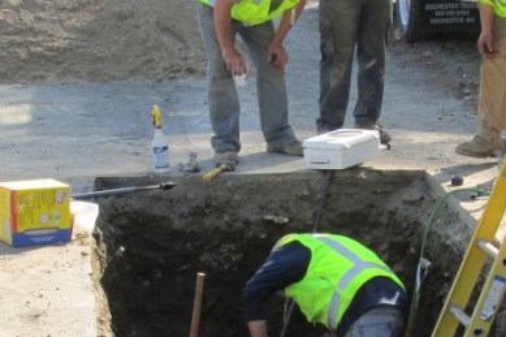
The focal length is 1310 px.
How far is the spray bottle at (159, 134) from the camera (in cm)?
792.4
